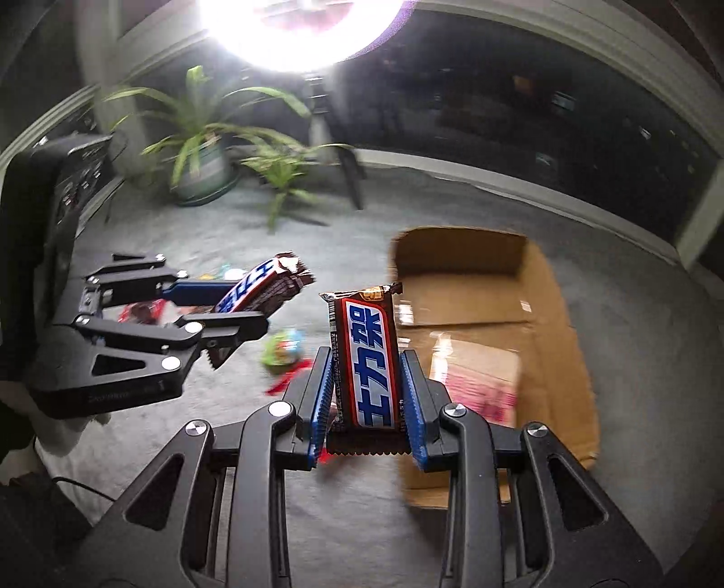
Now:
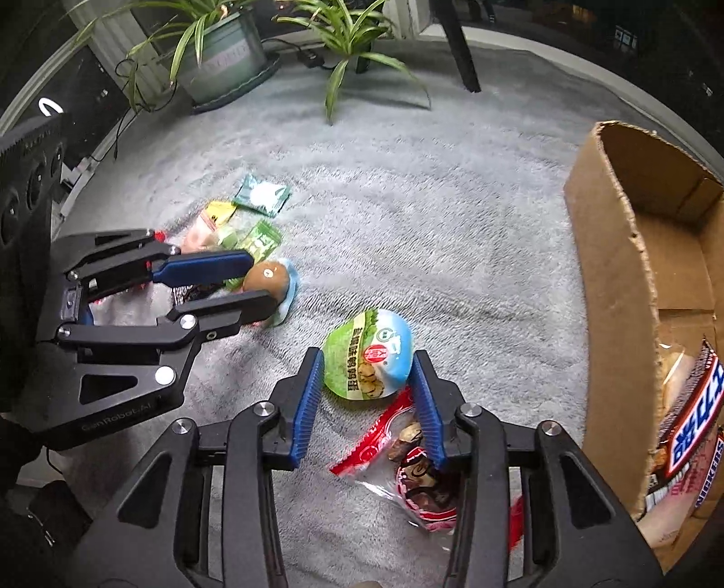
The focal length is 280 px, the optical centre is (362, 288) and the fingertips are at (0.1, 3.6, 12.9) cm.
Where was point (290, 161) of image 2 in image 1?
[249, 258]
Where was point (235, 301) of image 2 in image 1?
[234, 317]
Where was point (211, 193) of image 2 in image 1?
[201, 271]
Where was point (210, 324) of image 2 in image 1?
[211, 333]
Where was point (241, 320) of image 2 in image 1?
[238, 335]
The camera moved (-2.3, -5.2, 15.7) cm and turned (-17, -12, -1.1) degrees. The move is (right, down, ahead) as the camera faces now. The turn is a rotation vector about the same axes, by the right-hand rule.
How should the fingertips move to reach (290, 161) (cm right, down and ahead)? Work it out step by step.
Same point in image 1: (249, 258)
Lens distortion: too large to triangulate
Estimated depth: about 18.7 cm
Right of the camera: about -5.3 cm
Down from the camera: about -9.4 cm
From the fingertips = (right, down, depth) - fingertips = (-5.3, -9.4, 18.7) - (0.1, 3.6, 12.9) = (-5.4, -13.0, 5.8) cm
Between the fingers? no
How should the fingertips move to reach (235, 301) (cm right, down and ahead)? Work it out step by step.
Same point in image 1: (234, 317)
Lens distortion: too large to triangulate
Estimated depth: about 12.1 cm
Right of the camera: about -6.0 cm
Down from the camera: about 0.6 cm
From the fingertips = (right, down, depth) - fingertips = (-6.0, 0.6, 12.1) - (0.1, 3.6, 12.9) = (-6.1, -3.0, -0.8) cm
Between the fingers? no
